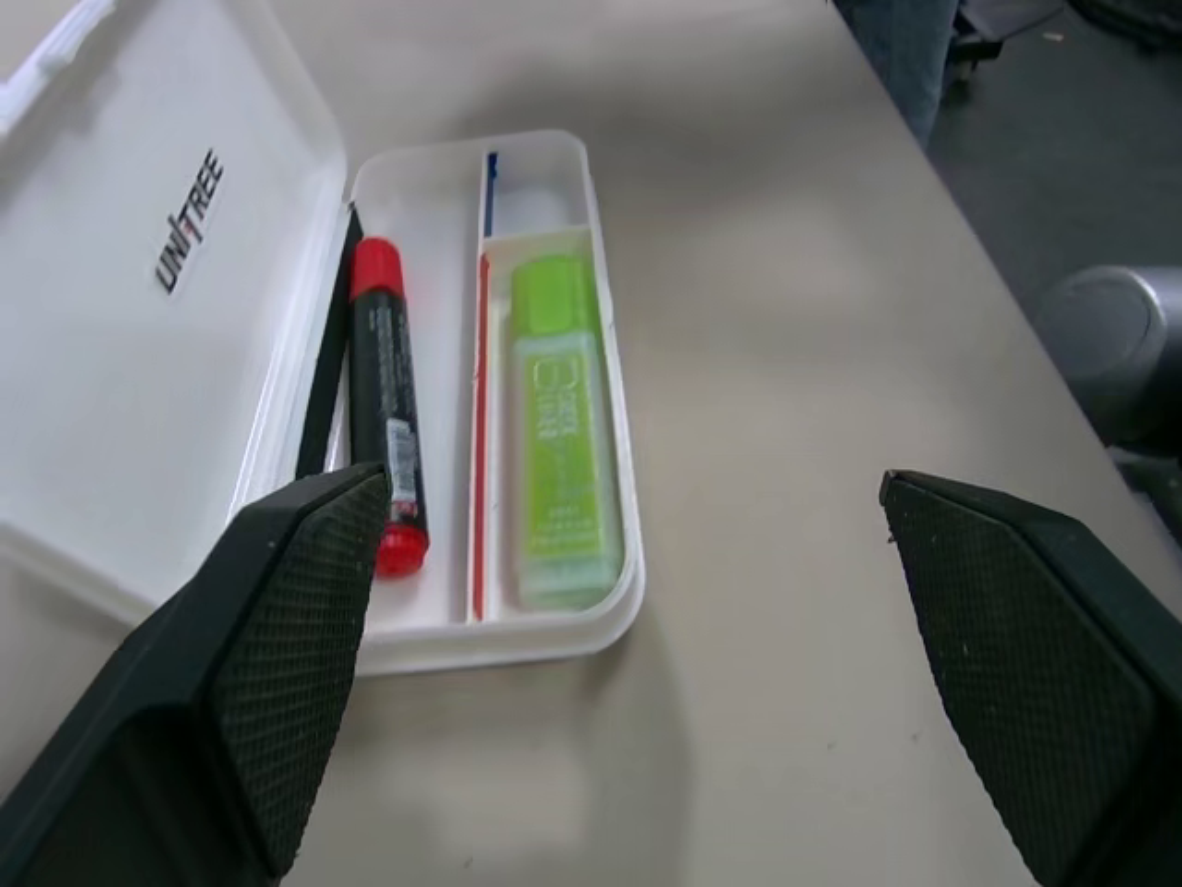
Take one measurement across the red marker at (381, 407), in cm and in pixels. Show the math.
Real size ≈ 1.7 cm
Opposite edges: (351, 410), (414, 404)
Size in the image = √((414 - 351)² + (410 - 404)²) = 63 px
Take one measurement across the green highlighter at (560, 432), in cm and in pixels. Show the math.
Real size ≈ 2.5 cm
Opposite edges: (517, 432), (609, 432)
Size in the image = 609 - 517 = 92 px
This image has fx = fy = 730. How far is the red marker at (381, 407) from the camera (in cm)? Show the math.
Depth = focal length · real size / size in the image = 730 · 1.7 / 63 = 19.7 cm
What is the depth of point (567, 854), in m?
0.14
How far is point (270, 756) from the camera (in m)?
0.07
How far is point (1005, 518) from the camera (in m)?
0.08
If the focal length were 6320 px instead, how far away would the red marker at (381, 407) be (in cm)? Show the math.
Depth = focal length · real size / size in the image = 6320 · 1.7 / 63 = 170.5 cm
